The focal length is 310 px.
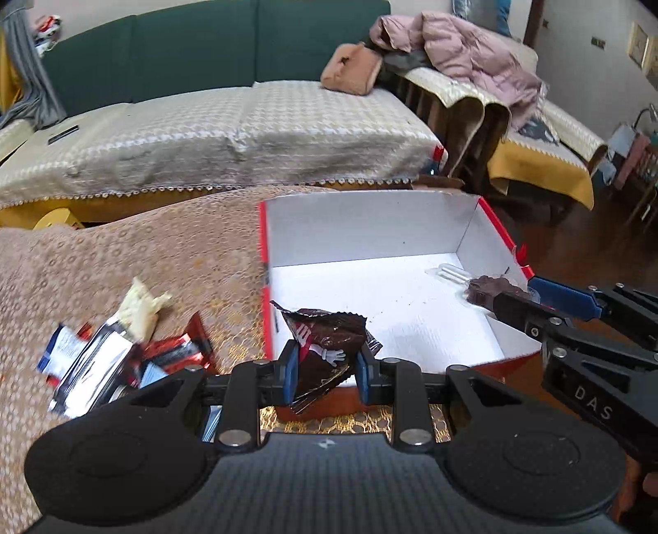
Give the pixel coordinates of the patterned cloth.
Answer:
(123, 255)

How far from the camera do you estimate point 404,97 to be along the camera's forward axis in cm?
111.4

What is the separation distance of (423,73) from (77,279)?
121.7 centimetres

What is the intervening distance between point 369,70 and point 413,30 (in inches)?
10.31

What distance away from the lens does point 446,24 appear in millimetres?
804

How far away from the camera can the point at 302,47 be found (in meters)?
1.10

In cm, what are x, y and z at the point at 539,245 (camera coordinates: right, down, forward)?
(102.7, -13.8, 122.6)

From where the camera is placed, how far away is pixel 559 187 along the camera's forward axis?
1.06 metres

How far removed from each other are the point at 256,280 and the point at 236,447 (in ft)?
1.09

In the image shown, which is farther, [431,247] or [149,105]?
[149,105]

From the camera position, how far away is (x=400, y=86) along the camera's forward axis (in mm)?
1119

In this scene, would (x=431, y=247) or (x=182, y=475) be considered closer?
(x=182, y=475)

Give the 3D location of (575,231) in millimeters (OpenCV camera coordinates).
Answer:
(1468, -256, 1367)

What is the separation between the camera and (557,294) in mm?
149

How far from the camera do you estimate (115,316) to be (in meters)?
0.28

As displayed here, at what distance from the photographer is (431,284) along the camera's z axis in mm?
391

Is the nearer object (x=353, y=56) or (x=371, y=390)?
(x=371, y=390)

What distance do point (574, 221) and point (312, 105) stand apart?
1.69 metres

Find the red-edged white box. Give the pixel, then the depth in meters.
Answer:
[370, 230], 0.376 meters
